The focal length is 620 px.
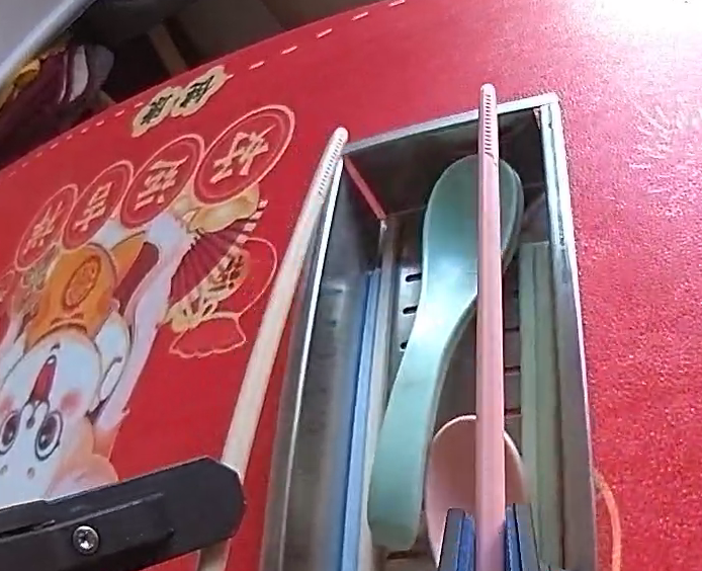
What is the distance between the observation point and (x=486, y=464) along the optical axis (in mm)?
123

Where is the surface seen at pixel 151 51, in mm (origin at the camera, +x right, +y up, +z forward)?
(-368, 419, 1025)

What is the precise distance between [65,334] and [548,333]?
0.993 ft

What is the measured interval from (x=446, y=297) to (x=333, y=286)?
0.043 metres

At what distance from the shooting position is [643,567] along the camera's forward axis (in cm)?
15.2

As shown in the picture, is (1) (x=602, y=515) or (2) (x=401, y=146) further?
(2) (x=401, y=146)

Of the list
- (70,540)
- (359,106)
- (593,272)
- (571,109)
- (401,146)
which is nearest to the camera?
(70,540)

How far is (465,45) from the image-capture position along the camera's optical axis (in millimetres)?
344

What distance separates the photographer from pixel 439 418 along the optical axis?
0.626 ft

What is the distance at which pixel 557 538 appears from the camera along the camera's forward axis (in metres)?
0.149

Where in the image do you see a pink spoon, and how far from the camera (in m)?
(455, 454), 0.180 m

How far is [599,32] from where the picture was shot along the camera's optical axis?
0.301 metres

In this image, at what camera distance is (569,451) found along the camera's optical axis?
14.6 cm

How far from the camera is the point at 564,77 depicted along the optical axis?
11.40 inches

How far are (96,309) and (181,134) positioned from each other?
14.6 centimetres

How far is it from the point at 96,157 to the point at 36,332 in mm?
176

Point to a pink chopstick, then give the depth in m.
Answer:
[491,316], 0.142 m

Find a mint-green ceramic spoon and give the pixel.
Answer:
(431, 338)

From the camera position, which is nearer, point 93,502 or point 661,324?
point 93,502

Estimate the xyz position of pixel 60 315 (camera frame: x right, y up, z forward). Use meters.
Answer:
(-0.197, -0.013, 0.388)
